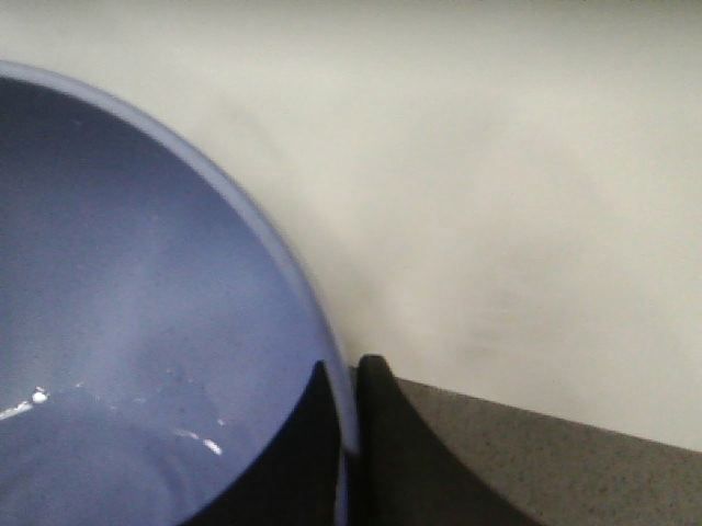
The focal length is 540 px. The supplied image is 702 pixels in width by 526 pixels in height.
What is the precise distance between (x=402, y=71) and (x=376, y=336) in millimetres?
199

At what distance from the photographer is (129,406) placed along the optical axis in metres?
0.152

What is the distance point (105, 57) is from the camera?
31.9cm

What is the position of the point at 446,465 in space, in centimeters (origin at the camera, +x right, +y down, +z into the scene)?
(1.3, 2.9, 7.4)

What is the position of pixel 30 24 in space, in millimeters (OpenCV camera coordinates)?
(-191, -133, 318)

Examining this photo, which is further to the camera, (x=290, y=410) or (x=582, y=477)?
(x=582, y=477)

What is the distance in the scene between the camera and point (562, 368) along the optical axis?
0.374 metres

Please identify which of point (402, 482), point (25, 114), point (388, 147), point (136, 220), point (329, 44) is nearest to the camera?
point (402, 482)

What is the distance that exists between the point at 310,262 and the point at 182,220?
236 millimetres

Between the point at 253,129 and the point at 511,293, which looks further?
the point at 511,293

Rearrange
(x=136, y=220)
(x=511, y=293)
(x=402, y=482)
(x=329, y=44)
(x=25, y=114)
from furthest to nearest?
(x=511, y=293)
(x=329, y=44)
(x=136, y=220)
(x=25, y=114)
(x=402, y=482)

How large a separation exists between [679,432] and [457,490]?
14.48 inches

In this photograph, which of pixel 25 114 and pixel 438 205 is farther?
pixel 438 205

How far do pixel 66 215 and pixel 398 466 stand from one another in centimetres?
11.3

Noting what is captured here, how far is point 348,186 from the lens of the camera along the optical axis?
33.2cm

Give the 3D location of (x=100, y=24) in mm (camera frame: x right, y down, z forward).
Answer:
(-145, -129, 308)

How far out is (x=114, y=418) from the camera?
15.2cm

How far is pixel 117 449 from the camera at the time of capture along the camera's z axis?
0.150m

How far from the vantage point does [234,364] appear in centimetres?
14.8

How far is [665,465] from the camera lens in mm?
335

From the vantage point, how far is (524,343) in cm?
37.1

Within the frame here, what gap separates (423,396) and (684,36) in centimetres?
26.3

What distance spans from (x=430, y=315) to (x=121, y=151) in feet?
0.908
